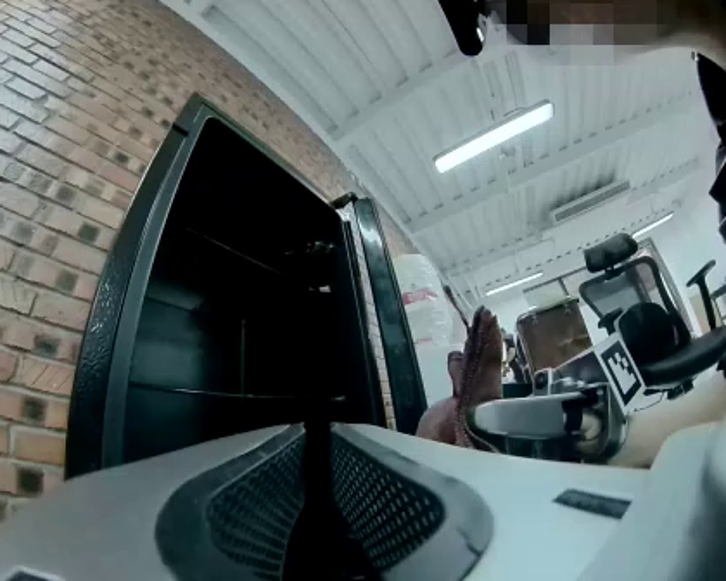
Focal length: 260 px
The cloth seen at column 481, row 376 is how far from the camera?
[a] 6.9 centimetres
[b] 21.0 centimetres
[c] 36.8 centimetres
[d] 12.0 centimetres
[b]
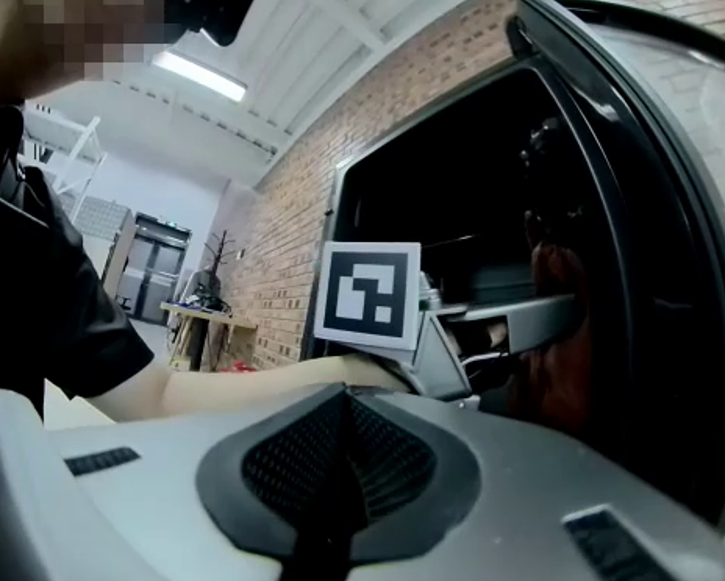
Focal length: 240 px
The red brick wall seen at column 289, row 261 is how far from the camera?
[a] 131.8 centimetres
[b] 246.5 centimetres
[a]
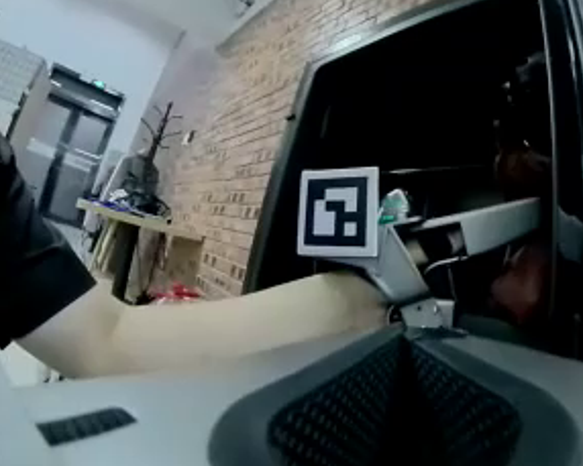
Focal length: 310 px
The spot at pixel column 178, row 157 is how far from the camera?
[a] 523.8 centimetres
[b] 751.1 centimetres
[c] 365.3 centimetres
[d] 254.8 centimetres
[d]
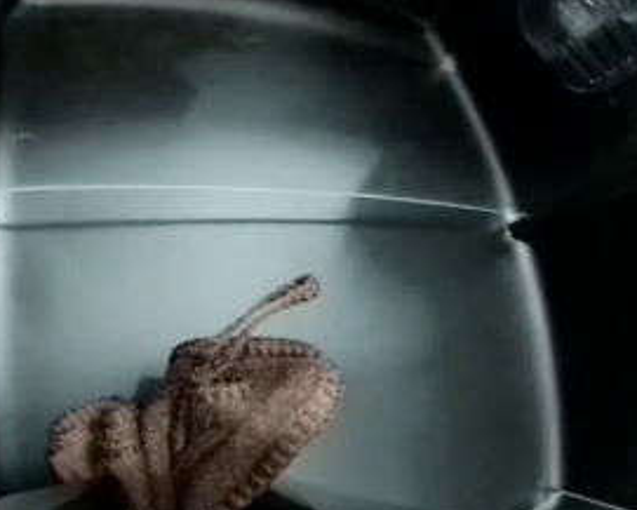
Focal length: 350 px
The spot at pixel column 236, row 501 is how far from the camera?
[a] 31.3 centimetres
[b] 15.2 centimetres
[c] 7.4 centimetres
[c]
